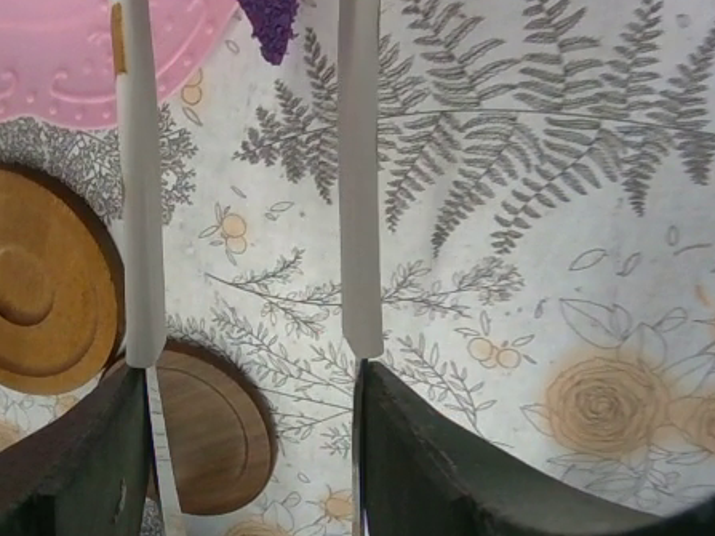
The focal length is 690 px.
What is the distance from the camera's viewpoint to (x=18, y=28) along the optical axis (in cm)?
25.3

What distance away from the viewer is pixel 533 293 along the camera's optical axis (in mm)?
255

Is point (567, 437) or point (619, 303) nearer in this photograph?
point (619, 303)

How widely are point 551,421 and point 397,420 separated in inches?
7.03

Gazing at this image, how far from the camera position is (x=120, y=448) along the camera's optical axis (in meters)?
0.10

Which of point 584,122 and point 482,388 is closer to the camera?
point 584,122

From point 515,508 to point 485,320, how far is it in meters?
0.19

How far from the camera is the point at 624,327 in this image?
253 mm

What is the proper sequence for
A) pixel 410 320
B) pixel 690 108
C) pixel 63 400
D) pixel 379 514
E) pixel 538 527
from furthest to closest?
pixel 63 400 → pixel 410 320 → pixel 690 108 → pixel 379 514 → pixel 538 527

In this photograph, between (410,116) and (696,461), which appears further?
(696,461)

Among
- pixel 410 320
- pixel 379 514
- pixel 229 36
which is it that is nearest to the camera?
pixel 379 514

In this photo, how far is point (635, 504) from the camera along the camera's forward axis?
27.5 cm

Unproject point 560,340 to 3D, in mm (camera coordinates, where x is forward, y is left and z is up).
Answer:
(259, -71, -26)

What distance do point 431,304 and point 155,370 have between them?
12.2 cm

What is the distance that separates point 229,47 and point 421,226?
0.310 ft

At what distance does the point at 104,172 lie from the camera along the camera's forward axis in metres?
0.27

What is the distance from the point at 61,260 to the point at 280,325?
0.10 m

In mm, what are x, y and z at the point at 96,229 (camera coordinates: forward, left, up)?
(277, 109, 16)

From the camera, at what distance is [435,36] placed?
233mm

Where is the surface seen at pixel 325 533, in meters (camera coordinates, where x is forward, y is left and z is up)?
(0.313, 0.015, -0.122)

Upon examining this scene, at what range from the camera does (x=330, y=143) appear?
25.1 cm

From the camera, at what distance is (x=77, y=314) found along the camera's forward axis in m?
0.29
